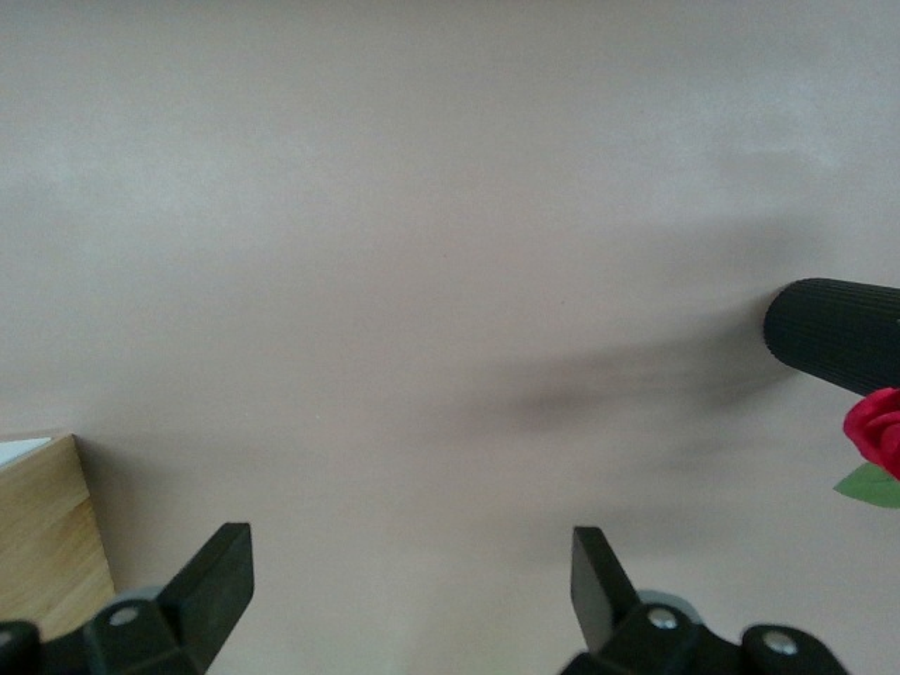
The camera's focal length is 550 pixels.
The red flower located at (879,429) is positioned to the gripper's right.
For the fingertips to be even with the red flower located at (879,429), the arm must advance 109 millimeters.
